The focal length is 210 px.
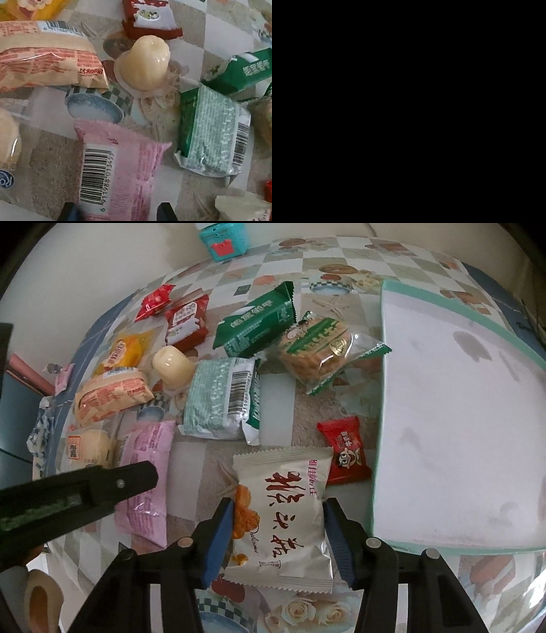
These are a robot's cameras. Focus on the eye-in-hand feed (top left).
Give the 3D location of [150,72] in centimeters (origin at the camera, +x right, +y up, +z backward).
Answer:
(1.0, 2.7, -15.2)

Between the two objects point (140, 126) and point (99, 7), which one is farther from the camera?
point (99, 7)

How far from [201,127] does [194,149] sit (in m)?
0.016

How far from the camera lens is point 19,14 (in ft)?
0.442

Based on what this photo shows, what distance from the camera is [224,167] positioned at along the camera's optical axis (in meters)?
0.140

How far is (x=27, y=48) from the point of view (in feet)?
0.350

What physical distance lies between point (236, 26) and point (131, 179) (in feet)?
0.735

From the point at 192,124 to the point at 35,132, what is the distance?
0.114 metres

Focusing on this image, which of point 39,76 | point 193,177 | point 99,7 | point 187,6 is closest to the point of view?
point 39,76

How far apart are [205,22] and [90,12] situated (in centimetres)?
12.2

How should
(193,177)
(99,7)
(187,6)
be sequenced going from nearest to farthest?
(193,177) < (99,7) < (187,6)

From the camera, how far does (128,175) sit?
112 mm

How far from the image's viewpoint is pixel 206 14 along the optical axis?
22.2 cm

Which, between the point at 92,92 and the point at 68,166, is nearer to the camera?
the point at 68,166

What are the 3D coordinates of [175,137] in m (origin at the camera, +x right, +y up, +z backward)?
(0.032, -0.021, -0.165)

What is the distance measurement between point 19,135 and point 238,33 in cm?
24.6

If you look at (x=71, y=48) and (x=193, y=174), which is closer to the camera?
(x=71, y=48)

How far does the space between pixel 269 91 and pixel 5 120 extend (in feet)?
0.728

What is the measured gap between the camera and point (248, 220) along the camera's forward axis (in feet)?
0.434

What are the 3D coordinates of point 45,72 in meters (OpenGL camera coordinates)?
(-0.057, 0.026, -0.126)

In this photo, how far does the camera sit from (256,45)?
0.737 feet

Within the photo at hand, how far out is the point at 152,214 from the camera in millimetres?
141

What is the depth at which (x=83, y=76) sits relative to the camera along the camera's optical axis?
145mm
